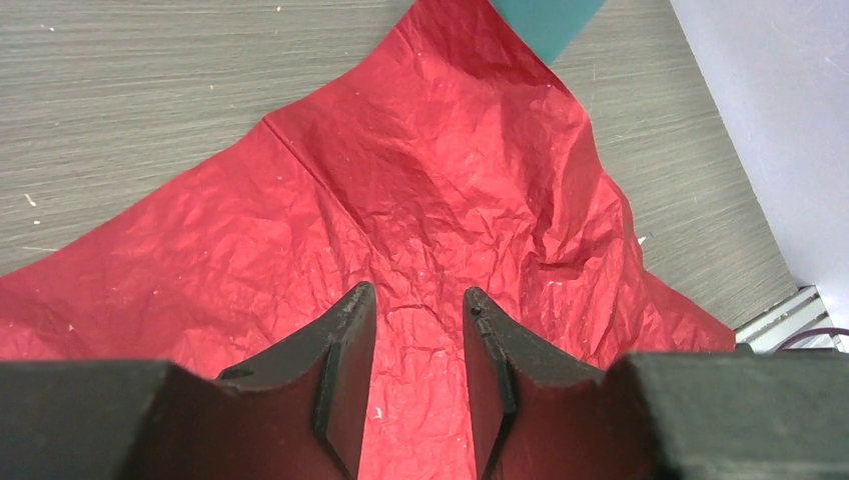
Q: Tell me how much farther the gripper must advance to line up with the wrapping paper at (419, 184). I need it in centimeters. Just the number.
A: 24.1
